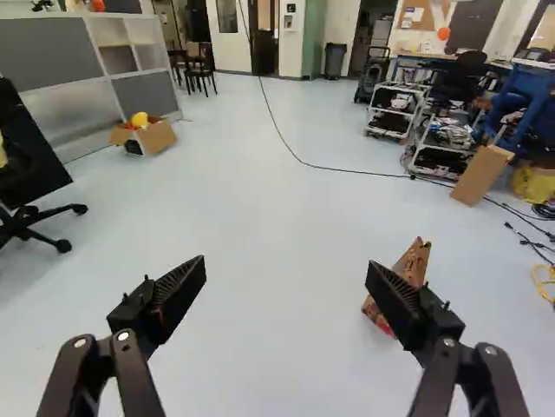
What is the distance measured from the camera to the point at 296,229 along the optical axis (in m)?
1.428

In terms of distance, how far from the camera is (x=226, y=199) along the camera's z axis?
165.5cm

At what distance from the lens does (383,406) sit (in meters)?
0.744

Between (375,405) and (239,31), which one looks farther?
(239,31)

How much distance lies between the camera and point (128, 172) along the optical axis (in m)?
1.896

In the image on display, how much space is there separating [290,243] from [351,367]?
2.329 feet

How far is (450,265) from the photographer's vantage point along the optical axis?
4.022 feet

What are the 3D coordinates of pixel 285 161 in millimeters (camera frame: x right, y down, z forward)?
(10, -588, 2167)

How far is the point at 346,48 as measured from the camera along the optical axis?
5.706m

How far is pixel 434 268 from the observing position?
120.5cm

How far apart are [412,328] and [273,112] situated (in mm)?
3830

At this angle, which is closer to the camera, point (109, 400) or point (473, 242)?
point (109, 400)

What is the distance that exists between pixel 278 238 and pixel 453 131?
1.932 metres

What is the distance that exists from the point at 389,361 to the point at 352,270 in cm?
45.2

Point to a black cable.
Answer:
(329, 168)

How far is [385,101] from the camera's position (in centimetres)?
235.1

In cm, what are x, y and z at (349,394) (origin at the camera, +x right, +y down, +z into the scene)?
(24.3, 67.1, 76.9)

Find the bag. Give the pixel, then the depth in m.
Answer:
[415,265], 0.870 m

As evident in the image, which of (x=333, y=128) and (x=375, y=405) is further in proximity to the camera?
(x=333, y=128)
